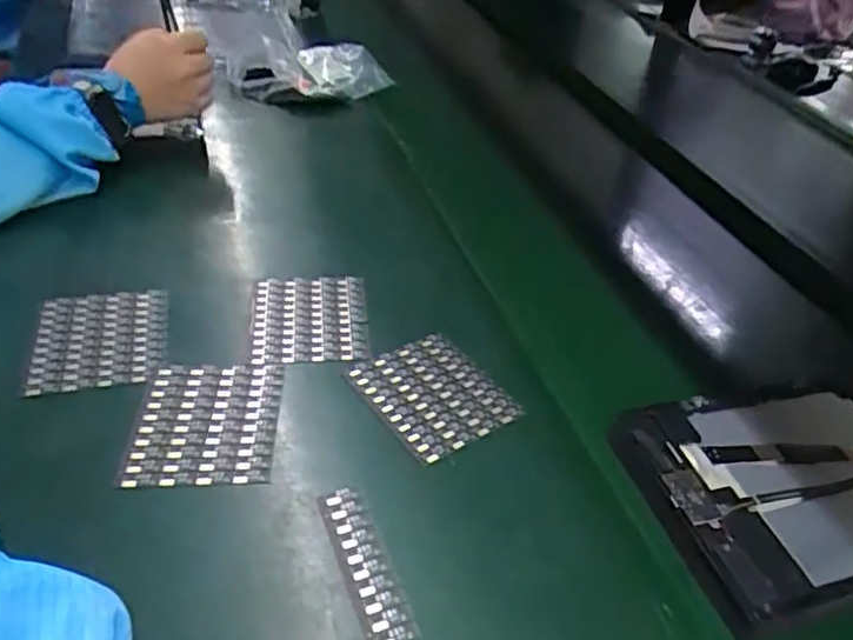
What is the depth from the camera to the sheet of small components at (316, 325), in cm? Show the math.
Edge pixels: (250, 320), (368, 320)
Actual span parallel to the image plane ≈ 9.0 cm
Span in the image = 368 − 250 = 118 px
Focal length ≈ 690 px
Distance from the camera = focal length × actual span / span in the image = 690 × 9.0 / 118 = 52.6 cm
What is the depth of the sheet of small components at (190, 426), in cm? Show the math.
Edge pixels: (134, 427), (277, 426)
Actual span parallel to the image plane ≈ 9.1 cm
Span in the image = √((277 − 134)² + (427 − 426)²) = 143 px
Distance from the camera = focal length × actual span / span in the image = 690 × 9.1 / 143 = 43.9 cm
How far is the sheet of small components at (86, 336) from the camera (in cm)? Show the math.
Edge pixels: (29, 353), (166, 339)
Actual span parallel to the image plane ≈ 9.7 cm
Span in the image = √((166 − 29)² + (353 − 339)²) = 138 px
Distance from the camera = focal length × actual span / span in the image = 690 × 9.7 / 138 = 48.5 cm
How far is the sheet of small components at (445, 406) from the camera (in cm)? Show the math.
Edge pixels: (346, 374), (523, 414)
Actual span parallel to the image plane ≈ 12.5 cm
Span in the image = √((523 − 346)² + (414 − 374)²) = 181 px
Distance from the camera = focal length × actual span / span in the image = 690 × 12.5 / 181 = 47.7 cm
